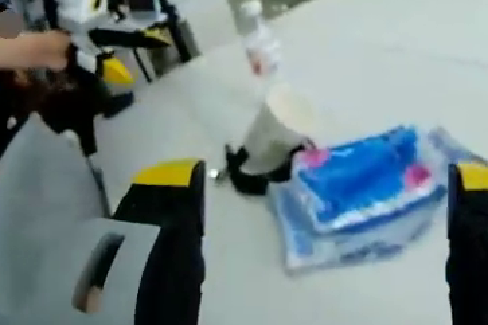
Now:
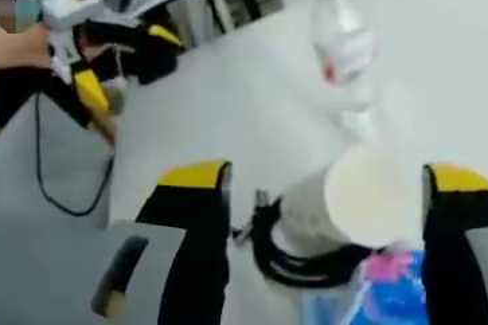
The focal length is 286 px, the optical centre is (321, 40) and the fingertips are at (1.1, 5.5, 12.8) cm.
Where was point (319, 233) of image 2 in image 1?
[271, 139]
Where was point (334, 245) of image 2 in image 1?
[286, 150]
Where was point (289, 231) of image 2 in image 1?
[252, 160]
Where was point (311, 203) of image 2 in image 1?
[264, 120]
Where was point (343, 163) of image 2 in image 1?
[277, 92]
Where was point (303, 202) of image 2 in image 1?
[256, 125]
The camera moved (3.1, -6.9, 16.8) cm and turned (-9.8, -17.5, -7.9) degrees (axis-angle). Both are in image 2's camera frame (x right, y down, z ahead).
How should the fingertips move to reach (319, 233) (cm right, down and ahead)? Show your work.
In image 1: (271, 139)
Lens distortion: too large to triangulate
Depth: about 15.8 cm
Right of the camera: about -0.1 cm
Down from the camera: about 12.8 cm
From the fingertips = (right, down, depth) - fingertips = (-0.1, 12.8, 15.8) - (1.1, 5.5, 12.8) = (-1.2, 7.3, 3.0) cm
Between the fingers? no
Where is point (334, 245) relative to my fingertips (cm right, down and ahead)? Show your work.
In image 1: (286, 150)
Lens distortion: too large to triangulate
Depth: about 17.6 cm
Right of the camera: about 1.0 cm
Down from the camera: about 15.6 cm
From the fingertips = (right, down, depth) - fingertips = (1.0, 15.6, 17.6) - (1.1, 5.5, 12.8) = (-0.1, 10.1, 4.8) cm
Between the fingers? no
